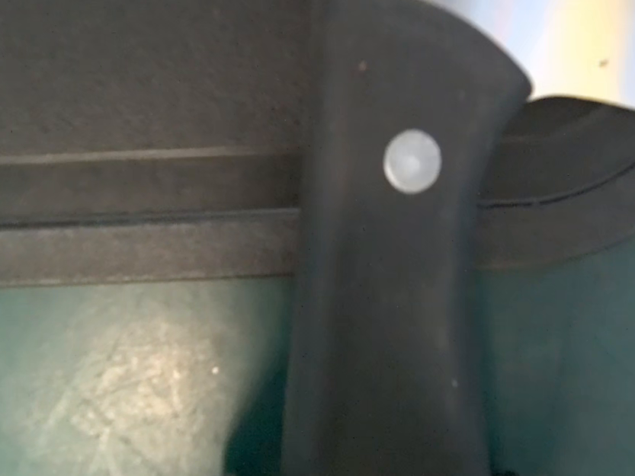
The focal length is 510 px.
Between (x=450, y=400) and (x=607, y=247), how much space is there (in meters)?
0.040

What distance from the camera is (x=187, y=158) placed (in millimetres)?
88

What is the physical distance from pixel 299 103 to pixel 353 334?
1.46 inches

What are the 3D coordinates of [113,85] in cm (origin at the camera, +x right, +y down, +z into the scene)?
(-3.3, -2.3, 8.6)

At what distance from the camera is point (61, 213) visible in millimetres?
90

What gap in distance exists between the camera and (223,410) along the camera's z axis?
9.5 centimetres

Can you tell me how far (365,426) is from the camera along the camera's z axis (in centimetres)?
7.3

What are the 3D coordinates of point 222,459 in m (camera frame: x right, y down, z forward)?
(-0.017, 0.039, 0.097)

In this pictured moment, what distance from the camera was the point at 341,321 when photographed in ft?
0.238

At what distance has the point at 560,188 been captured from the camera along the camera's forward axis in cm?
8.6

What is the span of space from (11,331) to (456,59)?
8.7 centimetres

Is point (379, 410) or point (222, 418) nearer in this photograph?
point (379, 410)

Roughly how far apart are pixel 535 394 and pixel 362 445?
0.038 m

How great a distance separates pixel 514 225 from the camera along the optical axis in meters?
0.087

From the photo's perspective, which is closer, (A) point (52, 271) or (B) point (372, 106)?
(B) point (372, 106)

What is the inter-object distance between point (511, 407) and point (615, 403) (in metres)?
0.019

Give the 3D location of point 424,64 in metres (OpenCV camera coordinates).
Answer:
(0.015, -0.022, 0.069)

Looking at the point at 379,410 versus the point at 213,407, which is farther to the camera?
the point at 213,407

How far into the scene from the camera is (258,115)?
3.39 inches

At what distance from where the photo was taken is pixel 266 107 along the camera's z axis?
8.6 centimetres
